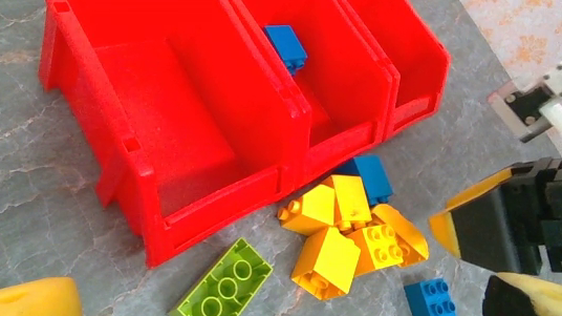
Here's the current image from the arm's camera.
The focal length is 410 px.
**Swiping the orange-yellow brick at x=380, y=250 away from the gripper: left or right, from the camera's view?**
Right

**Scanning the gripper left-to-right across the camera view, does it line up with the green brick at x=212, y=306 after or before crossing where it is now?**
Before

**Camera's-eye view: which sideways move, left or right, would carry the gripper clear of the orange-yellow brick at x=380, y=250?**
Left

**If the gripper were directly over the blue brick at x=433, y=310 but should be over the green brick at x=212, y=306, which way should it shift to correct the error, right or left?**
Left

